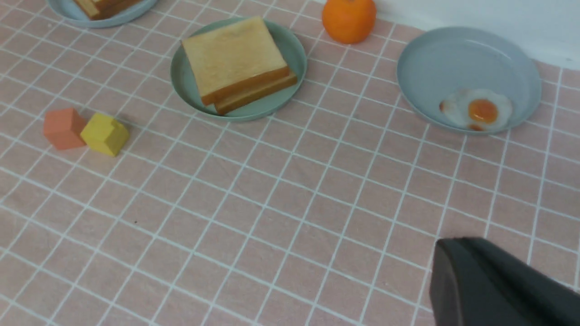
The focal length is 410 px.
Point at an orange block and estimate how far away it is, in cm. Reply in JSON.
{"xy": [65, 123], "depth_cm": 49.9}
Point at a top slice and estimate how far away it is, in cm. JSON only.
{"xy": [234, 55], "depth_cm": 53.8}
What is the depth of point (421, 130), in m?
0.526
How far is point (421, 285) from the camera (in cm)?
42.7
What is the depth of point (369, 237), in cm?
45.5
